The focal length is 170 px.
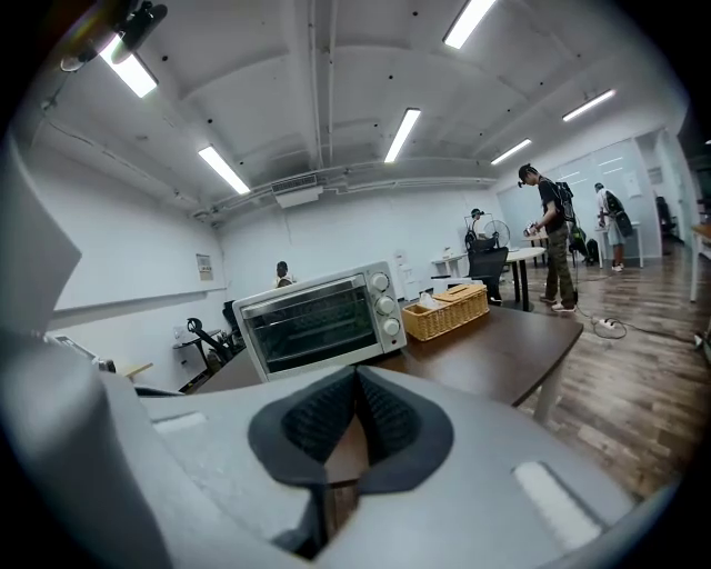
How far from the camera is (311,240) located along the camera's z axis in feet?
12.16

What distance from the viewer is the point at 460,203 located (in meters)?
4.12

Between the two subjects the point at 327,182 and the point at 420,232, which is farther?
the point at 420,232

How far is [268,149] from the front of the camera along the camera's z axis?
2.25 m

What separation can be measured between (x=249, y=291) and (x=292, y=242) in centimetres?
154.9

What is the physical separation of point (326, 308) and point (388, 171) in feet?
14.25

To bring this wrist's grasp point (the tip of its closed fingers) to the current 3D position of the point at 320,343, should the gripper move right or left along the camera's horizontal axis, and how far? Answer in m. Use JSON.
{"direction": "left", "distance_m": 0.099}

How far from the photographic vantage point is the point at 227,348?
5.447 ft

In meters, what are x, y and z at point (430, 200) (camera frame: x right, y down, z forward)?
(1.964, -2.260, 4.008)

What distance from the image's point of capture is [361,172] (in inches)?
139.30

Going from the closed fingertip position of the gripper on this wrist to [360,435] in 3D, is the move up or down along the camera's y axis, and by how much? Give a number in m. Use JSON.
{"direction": "down", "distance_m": 0.188}

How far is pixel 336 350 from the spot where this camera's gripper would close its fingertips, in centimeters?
35.0

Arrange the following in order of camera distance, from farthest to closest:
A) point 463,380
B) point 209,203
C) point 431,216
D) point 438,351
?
point 431,216 > point 209,203 > point 438,351 > point 463,380

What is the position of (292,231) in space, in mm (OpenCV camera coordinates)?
(-1491, -1234, 3649)

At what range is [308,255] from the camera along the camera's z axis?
3.71 m

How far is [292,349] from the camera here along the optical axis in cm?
46.8

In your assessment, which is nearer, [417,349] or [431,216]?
[417,349]

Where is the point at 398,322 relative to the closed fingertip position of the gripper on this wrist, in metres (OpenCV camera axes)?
(0.118, 0.049, 0.331)

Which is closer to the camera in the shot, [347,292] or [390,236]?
[347,292]

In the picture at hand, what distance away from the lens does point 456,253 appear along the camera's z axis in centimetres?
414.3

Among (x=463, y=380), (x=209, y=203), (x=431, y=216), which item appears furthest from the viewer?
(x=431, y=216)

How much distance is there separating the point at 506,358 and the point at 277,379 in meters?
0.57

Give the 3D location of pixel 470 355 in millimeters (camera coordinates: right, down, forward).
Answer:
(274, 170, 343)

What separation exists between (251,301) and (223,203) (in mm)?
3855

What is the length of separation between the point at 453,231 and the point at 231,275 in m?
5.83

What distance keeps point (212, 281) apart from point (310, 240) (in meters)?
2.38

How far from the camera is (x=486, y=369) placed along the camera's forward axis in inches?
10.94
